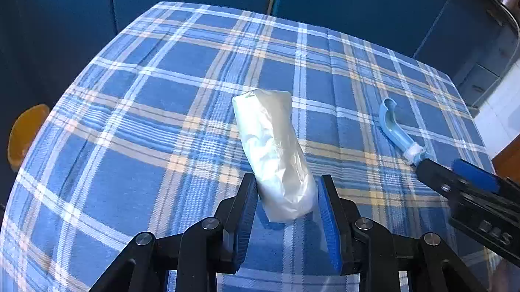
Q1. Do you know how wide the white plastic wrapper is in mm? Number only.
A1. 29

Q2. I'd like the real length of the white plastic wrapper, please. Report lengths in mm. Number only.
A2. 71

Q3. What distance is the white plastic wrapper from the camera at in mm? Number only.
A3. 112

